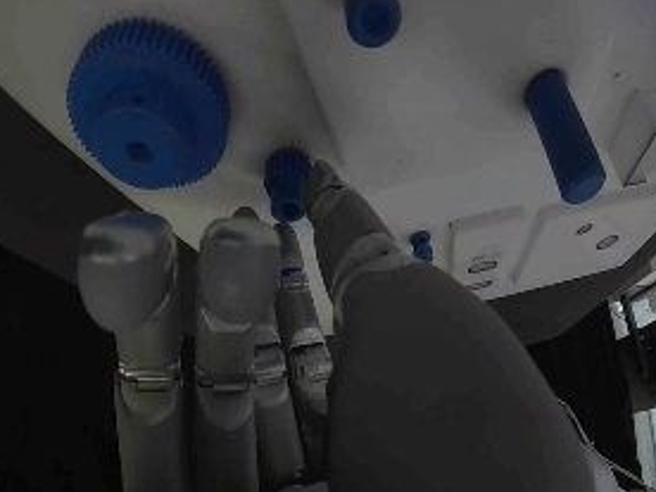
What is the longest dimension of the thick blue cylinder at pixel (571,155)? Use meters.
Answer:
0.040 m
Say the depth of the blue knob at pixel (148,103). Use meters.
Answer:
0.080 m
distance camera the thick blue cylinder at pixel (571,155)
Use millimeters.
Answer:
85 mm
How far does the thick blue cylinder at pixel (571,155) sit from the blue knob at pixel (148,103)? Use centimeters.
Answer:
13.3 cm
